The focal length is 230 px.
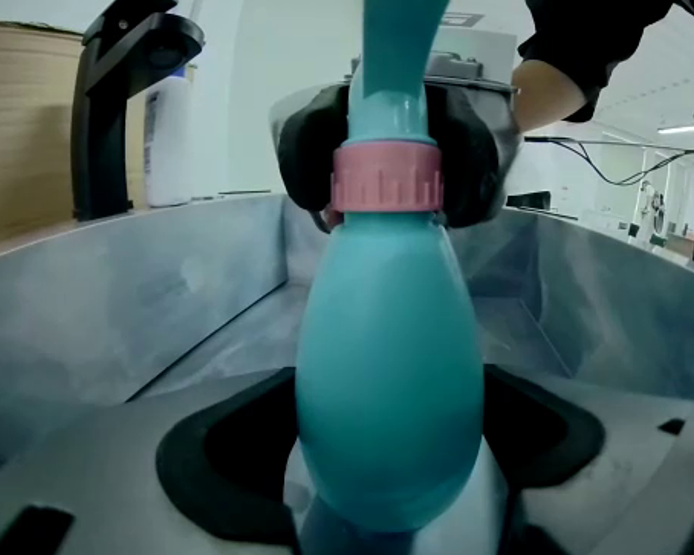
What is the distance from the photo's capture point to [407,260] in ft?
0.18

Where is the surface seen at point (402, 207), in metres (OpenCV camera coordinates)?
(0.013, -0.017, 0.053)

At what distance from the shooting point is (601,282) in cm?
11.0

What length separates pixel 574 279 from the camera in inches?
5.78

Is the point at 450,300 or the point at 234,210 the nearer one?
the point at 450,300

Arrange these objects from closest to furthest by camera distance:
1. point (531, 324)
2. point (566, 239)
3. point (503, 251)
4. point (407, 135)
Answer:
point (407, 135) → point (566, 239) → point (531, 324) → point (503, 251)

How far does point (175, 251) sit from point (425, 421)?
0.21 m

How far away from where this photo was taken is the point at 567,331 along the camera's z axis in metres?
0.15

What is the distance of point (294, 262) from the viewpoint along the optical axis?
0.34 m

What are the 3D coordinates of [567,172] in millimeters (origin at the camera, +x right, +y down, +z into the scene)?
(1293, -616, 900)

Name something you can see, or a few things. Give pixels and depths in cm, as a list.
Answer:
- teal spray bottle (390, 369): 5.5 cm

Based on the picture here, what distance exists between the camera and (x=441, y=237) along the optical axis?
2.29 inches

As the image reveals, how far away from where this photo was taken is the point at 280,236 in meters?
0.32

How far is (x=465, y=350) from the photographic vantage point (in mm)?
58

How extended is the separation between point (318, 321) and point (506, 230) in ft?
0.88

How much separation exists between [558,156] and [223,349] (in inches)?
65.94

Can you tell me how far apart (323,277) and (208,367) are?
0.19 meters

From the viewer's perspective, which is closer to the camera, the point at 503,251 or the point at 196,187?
the point at 503,251
